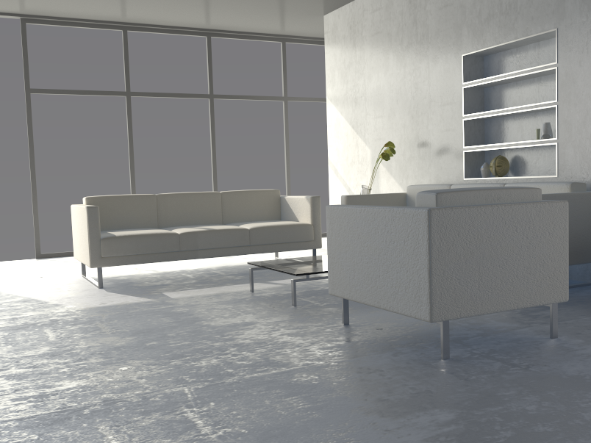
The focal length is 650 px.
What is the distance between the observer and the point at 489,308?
260 centimetres

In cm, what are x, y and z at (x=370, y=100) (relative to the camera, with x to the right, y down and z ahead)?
(73, -118, 638)

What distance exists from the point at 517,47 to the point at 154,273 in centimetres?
336

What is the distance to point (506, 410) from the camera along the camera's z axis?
1956mm

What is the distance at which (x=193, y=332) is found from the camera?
10.3 ft

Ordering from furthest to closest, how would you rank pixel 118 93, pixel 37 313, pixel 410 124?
1. pixel 118 93
2. pixel 410 124
3. pixel 37 313

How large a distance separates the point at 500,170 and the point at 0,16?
510 cm

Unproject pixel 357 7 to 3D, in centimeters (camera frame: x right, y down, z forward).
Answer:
(61, -212, 649)

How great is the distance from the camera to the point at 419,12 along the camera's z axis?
5630 millimetres

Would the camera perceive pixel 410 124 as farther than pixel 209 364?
Yes

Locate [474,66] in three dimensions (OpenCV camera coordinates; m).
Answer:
(1.43, -1.24, 5.22)

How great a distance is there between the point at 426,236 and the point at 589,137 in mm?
2263

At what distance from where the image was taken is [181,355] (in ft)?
8.97

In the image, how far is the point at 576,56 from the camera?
13.8 ft

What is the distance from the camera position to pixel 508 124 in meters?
5.06

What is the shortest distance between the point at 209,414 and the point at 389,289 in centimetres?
101

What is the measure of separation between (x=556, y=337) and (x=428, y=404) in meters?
1.04

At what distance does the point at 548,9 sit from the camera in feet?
14.4

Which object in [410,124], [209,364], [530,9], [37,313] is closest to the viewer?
[209,364]

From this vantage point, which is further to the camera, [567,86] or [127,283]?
[127,283]

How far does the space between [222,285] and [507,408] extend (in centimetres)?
289

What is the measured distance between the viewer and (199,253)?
4975mm

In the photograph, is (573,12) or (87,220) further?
(87,220)
